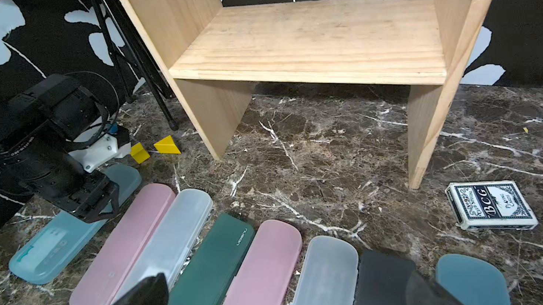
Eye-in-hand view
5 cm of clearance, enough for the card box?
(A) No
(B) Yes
(A)
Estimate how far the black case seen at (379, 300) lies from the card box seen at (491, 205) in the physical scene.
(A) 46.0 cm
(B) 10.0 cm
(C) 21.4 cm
(C)
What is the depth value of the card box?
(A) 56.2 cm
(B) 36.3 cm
(B)
